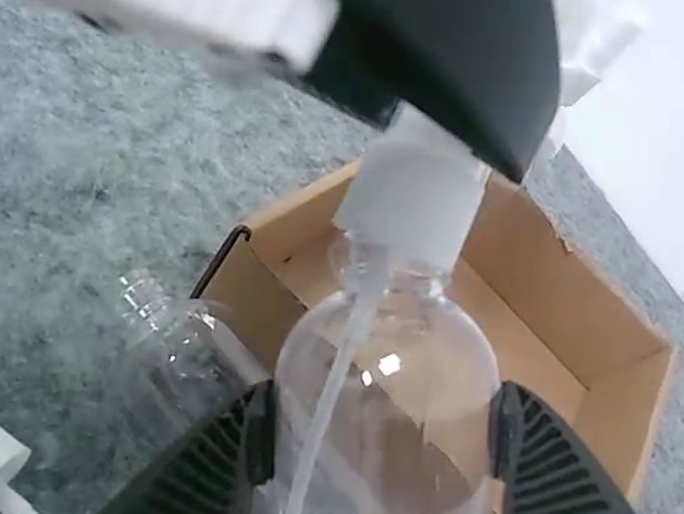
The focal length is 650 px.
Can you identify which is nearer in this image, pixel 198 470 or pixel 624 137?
pixel 198 470

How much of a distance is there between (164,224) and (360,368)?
0.589 ft

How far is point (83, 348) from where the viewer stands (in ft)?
0.737

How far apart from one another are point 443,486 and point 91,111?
0.782 ft

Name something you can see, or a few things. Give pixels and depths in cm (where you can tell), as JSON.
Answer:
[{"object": "held bottle", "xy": [392, 352], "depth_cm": 11.6}, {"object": "uncapped bottle", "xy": [165, 340]}]

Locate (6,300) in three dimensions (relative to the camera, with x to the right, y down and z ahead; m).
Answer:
(-0.110, 0.014, 0.218)

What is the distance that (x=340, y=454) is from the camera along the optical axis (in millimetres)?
117

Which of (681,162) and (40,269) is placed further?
(681,162)

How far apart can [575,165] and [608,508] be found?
47.1 cm

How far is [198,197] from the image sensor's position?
0.974 feet

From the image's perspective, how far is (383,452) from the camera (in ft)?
0.380

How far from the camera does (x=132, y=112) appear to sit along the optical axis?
30.4 centimetres

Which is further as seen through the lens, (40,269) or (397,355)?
(40,269)

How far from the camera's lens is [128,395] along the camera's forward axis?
223 millimetres

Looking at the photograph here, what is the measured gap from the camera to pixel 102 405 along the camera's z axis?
0.217 metres

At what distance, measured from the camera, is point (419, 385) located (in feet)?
0.379

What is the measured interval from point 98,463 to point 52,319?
0.052 meters

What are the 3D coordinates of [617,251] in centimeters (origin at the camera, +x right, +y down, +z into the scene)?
(20.7, -0.4, 48.2)
